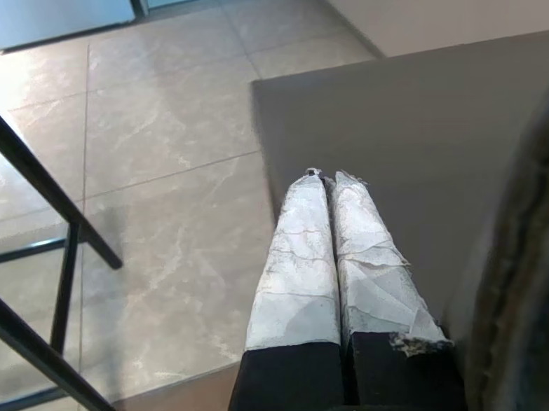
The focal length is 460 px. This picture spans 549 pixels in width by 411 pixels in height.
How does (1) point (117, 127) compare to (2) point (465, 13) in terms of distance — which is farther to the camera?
(1) point (117, 127)

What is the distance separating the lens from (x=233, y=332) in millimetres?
939

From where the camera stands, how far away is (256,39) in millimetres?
1899

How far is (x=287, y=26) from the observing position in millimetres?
1944

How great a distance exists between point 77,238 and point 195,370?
1.189 ft

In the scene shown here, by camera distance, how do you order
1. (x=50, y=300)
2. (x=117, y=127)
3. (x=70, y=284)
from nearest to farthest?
(x=70, y=284), (x=50, y=300), (x=117, y=127)

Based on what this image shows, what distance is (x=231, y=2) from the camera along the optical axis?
220.2 centimetres

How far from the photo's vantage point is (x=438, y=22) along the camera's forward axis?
1.089m

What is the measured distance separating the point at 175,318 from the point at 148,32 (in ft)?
5.070

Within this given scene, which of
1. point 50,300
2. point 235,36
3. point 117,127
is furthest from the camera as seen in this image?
point 235,36

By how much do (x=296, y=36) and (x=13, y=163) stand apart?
135.3 cm

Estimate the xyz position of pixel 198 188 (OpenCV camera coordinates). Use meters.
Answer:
(-0.212, -0.048, 1.279)

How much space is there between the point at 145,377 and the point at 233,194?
531mm

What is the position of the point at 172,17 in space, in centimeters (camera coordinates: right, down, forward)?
(-48.3, -89.8, 217.0)

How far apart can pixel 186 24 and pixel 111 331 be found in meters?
1.576

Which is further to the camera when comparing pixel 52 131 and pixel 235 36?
pixel 235 36

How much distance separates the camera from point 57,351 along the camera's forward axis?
2.402ft

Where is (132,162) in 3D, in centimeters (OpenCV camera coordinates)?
(-43.7, -13.2, 140.5)

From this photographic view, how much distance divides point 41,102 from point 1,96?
21.4 centimetres

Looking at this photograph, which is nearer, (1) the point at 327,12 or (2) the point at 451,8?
(2) the point at 451,8

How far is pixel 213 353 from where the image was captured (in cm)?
91.2

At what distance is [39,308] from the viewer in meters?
1.049

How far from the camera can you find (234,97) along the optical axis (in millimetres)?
1601
